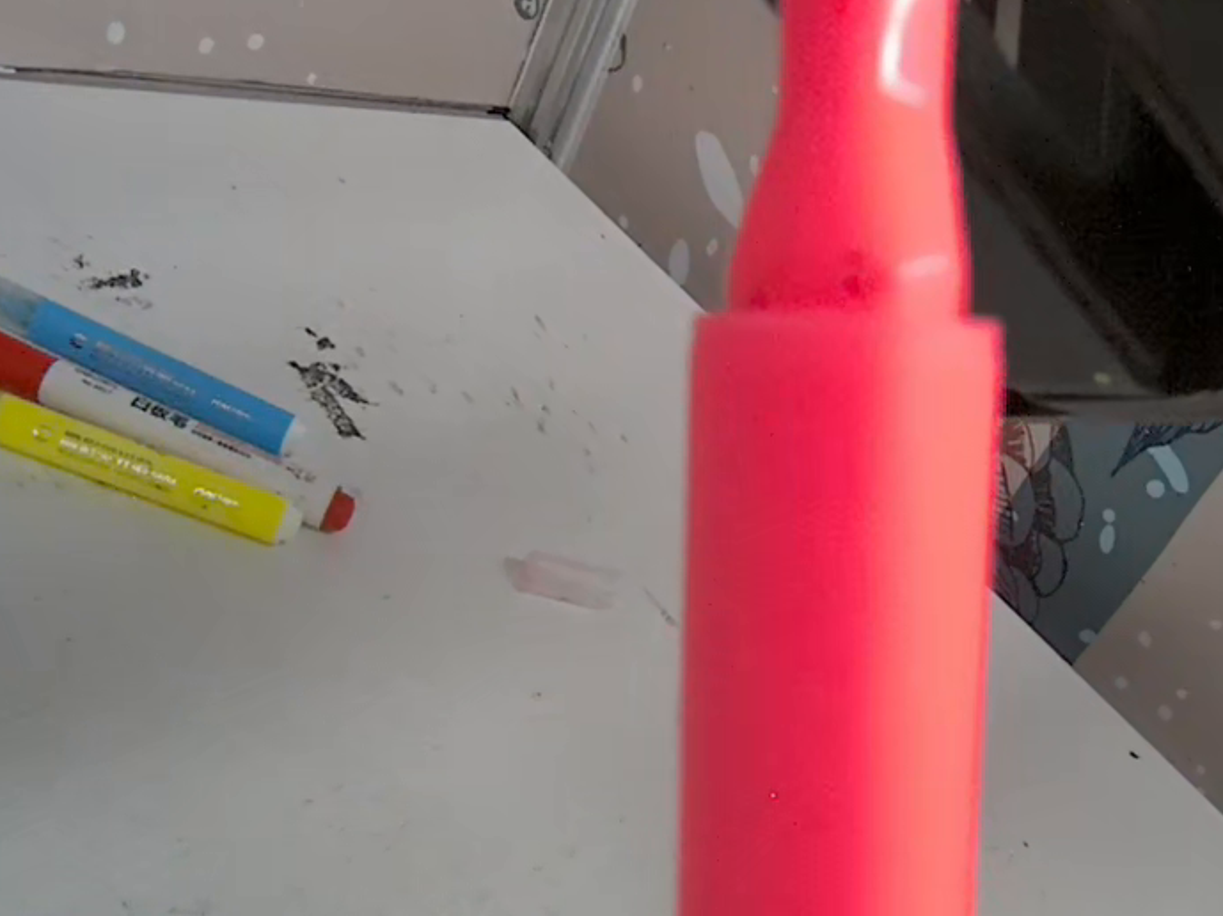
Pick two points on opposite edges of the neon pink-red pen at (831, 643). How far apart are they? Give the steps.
Actual size ≈ 1.4 cm
Endpoints: (686, 639), (985, 648)
Size in pixels = √((985 − 686)² + (648 − 639)²) = 299 px
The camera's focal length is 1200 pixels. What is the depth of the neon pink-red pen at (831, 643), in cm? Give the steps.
Depth = focal length × actual size / size in pixels = 1200 × 1.4 / 299 = 5.6 cm
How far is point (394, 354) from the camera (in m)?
0.541
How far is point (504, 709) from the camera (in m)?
0.419
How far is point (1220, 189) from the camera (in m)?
0.083
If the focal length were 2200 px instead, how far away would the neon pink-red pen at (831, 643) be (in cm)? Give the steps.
Depth = focal length × actual size / size in pixels = 2200 × 1.4 / 299 = 10.3 cm
